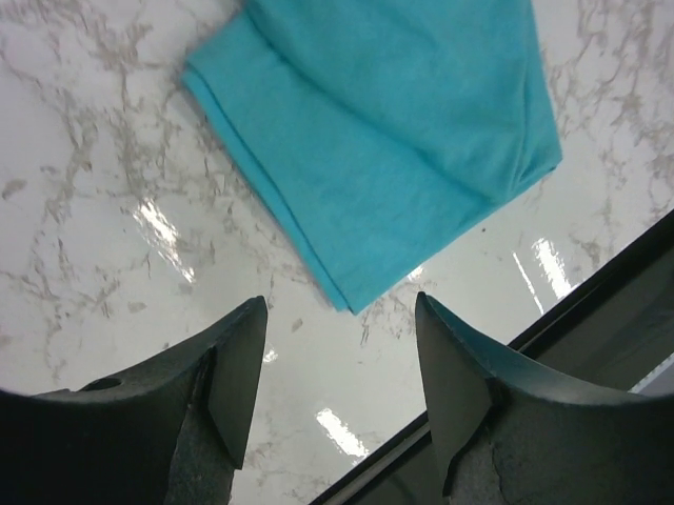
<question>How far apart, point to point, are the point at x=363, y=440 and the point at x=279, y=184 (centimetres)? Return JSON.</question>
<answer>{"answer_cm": 22}</answer>
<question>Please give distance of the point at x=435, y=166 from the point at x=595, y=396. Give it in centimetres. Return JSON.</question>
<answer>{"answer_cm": 23}</answer>
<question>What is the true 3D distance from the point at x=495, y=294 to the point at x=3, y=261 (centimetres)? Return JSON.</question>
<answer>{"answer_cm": 34}</answer>
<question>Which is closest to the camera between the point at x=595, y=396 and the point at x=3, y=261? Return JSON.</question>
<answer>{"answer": "point at x=595, y=396"}</answer>
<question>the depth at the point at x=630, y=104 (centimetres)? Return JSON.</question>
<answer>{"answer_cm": 33}</answer>
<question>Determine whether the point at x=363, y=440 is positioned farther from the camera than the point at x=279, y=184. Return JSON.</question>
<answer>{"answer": true}</answer>
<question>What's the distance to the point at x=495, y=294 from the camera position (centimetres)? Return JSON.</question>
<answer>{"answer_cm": 34}</answer>
